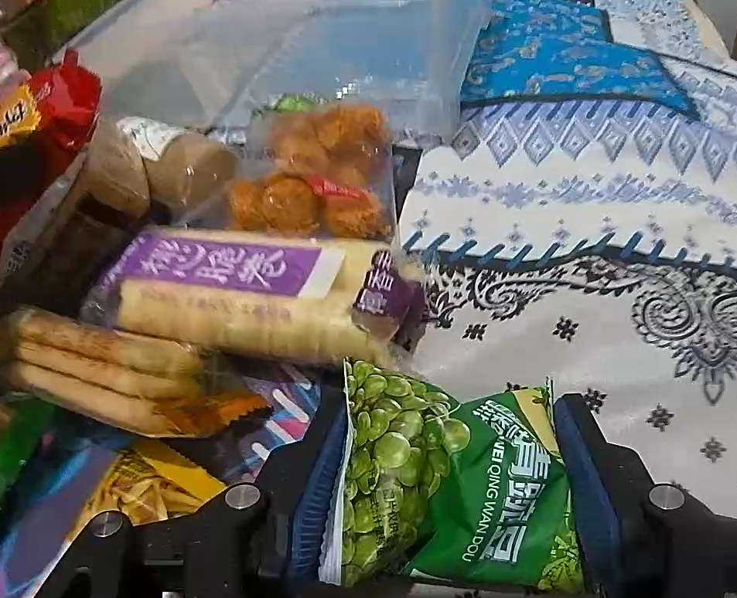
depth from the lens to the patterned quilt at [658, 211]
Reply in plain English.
The camera is 16.0 cm from the patterned quilt at [658, 211].
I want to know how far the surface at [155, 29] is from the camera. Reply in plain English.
Its depth is about 20.1 cm.
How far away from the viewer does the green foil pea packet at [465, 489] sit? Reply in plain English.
I'd estimate 9.1 cm.
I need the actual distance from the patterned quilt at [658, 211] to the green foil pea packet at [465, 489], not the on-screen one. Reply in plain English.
About 13.7 cm.
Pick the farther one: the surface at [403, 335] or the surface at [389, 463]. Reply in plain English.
The surface at [403, 335] is the farther one.
